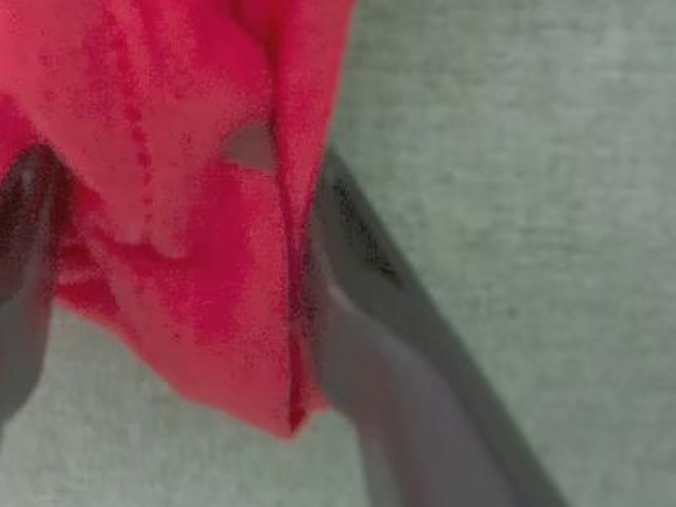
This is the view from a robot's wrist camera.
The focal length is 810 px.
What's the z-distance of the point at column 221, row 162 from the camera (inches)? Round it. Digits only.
4

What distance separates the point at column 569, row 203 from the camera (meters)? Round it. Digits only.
0.11

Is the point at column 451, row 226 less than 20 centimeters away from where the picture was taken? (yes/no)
Yes

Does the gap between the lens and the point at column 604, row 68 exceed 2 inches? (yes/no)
Yes

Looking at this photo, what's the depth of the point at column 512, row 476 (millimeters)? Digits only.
73

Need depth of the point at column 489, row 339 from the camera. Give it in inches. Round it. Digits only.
5

